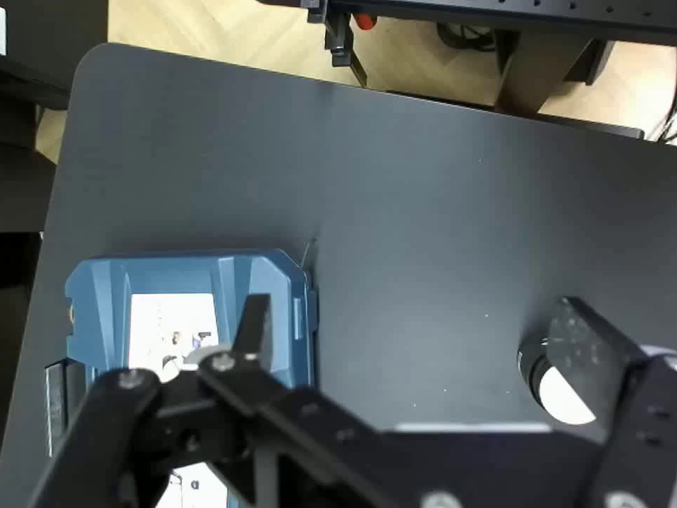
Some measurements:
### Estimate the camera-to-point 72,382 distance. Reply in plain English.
Roughly 24.4 inches.

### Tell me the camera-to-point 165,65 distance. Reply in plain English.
I'd say 25.1 inches.

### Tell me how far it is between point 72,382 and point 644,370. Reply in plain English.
Somewhere around 25.7 inches.

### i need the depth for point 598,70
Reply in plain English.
Looks like 46.8 inches.

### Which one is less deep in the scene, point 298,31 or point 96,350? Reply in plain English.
Point 96,350 is closer.

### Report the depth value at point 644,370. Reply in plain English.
Depth: 4.6 inches.

